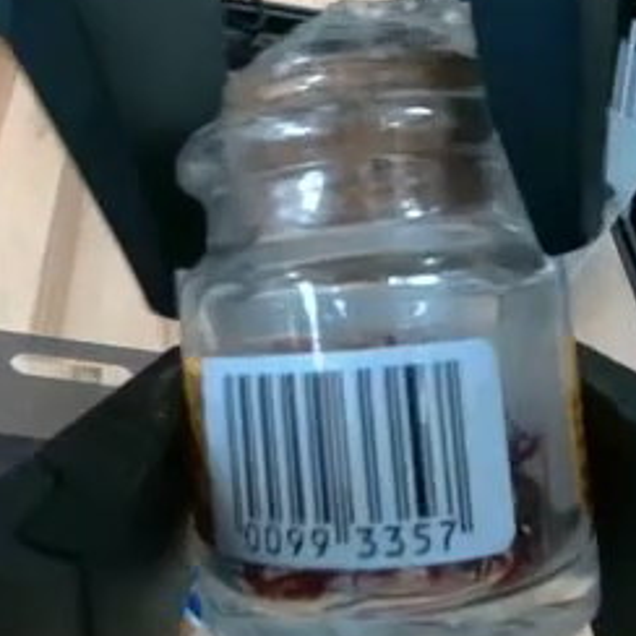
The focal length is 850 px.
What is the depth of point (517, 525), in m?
0.073
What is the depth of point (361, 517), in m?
0.071
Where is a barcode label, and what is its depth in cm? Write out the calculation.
Position in the image: (355, 433)
Opposite edges: (210, 469), (506, 449)
Size in the image = sqrt((506 - 210)^2 + (469 - 449)^2) = 297 px
Physical size: about 2.7 cm
Depth = focal length * physical size / size in the image = 850 * 2.7 / 297 = 7.7 cm
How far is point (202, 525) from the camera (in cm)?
8.3
